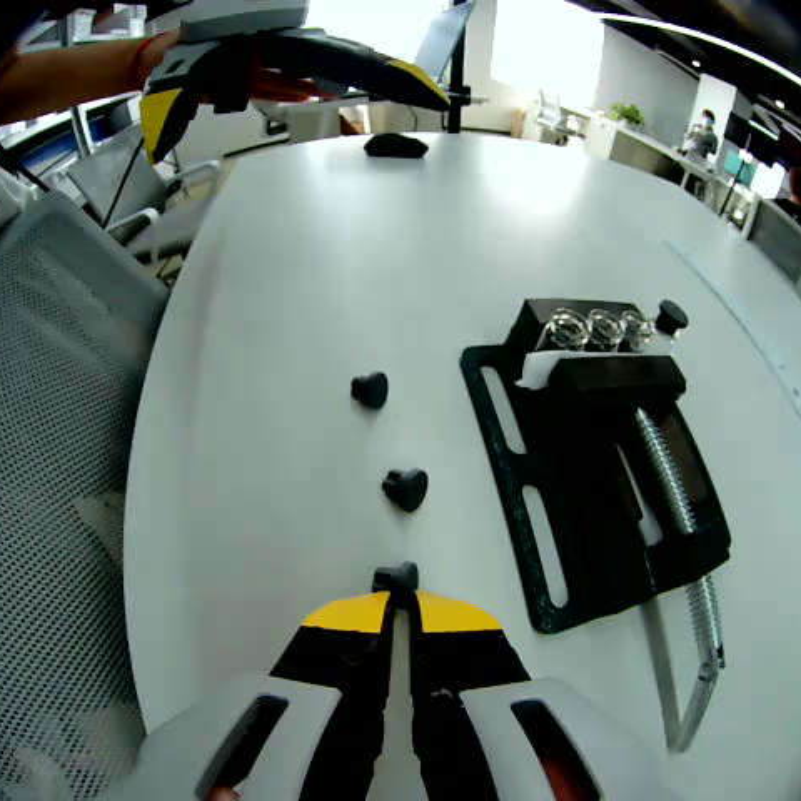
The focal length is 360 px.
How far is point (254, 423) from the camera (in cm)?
17.5
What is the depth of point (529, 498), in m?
0.150
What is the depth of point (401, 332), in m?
0.208
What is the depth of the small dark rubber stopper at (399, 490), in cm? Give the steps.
Physical size ≈ 1.8 cm
Opposite edges: (384, 490), (426, 490)
Size in the image = 426 - 384 = 42 px
Depth = focal length × physical size / size in the image = 360 × 1.8 / 42 = 15.4 cm
